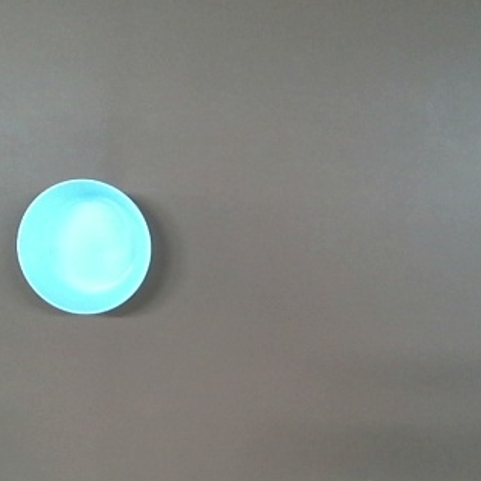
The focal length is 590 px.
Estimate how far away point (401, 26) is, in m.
0.526
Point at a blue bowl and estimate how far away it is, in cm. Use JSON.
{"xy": [86, 248], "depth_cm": 56.4}
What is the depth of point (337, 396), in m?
0.583
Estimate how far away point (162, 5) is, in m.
0.530
